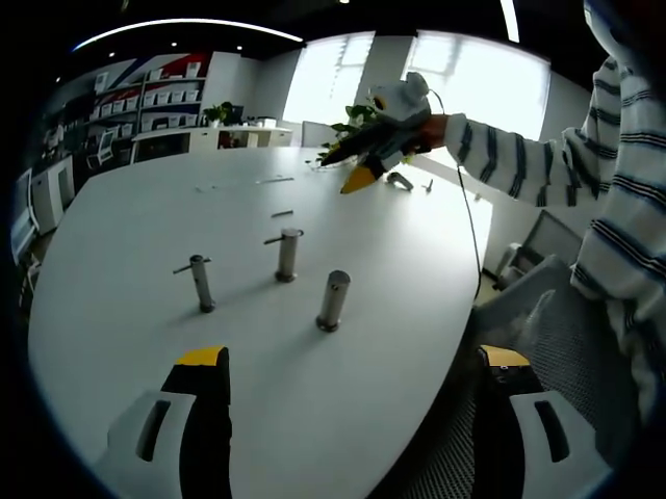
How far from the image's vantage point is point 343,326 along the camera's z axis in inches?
8.93

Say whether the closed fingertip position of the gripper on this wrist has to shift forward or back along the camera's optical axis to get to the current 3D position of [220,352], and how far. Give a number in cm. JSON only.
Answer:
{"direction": "back", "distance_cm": 2.8}

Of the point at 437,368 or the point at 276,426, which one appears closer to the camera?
the point at 276,426

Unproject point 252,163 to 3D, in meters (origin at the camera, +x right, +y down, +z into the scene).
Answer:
(-0.352, -0.329, 0.700)

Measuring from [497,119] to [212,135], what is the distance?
326.6 centimetres

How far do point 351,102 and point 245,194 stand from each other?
3.043 m

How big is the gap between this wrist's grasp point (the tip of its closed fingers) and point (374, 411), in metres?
0.086

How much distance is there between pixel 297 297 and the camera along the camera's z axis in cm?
24.4

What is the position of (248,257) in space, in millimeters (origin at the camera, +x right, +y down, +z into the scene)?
(-138, 4, 280)

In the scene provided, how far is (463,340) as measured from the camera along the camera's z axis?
0.276m

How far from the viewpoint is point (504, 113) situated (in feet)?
5.043

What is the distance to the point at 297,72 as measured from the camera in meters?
2.990

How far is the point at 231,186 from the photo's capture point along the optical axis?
480 millimetres

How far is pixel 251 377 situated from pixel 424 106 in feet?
1.204

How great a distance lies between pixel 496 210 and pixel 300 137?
10.630 ft

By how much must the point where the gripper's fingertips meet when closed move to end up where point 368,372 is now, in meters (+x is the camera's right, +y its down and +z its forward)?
(0.015, 0.053, 0.070)

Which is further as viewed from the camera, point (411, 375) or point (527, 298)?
point (527, 298)

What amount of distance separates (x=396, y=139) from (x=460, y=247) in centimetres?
34.8

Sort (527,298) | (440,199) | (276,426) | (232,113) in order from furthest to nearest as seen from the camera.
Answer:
(232,113)
(440,199)
(527,298)
(276,426)

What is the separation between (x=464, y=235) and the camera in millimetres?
592

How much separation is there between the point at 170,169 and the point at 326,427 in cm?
80.6

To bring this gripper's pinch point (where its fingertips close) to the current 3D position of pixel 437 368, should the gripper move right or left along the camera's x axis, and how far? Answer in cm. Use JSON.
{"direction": "right", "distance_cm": 9.2}

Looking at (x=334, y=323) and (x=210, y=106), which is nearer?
(x=334, y=323)

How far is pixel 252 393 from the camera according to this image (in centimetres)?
13.9

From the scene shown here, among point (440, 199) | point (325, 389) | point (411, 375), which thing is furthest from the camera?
point (440, 199)

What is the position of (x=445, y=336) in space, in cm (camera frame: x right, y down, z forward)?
(12.2, 10.4, 24.5)

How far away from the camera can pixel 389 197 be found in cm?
70.3
